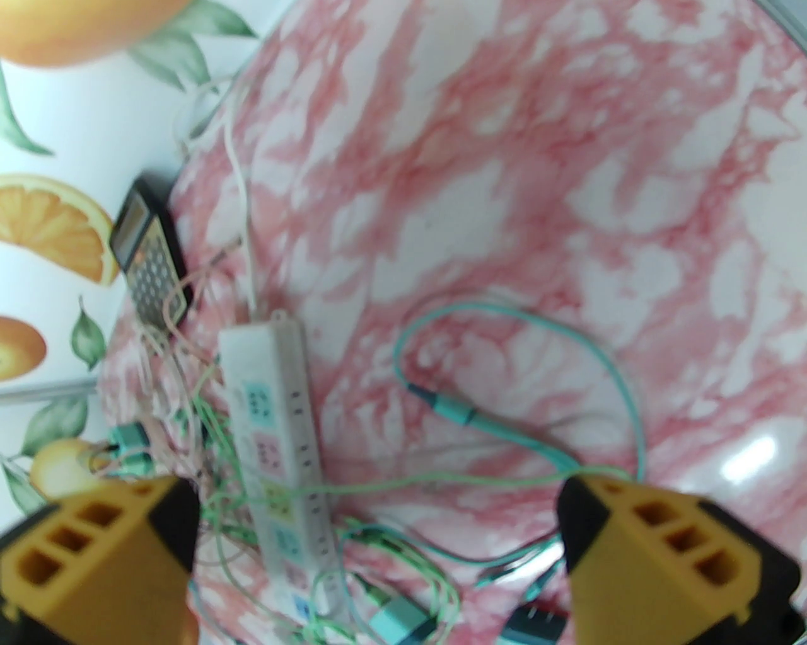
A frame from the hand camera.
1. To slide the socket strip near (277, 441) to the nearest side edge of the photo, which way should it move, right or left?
left
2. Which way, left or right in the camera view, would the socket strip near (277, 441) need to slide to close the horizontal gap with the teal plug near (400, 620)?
right
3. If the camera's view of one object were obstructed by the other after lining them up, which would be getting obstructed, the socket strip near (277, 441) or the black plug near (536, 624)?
the socket strip
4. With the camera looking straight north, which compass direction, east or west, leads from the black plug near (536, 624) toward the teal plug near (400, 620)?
west
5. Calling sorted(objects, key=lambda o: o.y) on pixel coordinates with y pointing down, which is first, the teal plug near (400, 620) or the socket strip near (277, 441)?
the socket strip
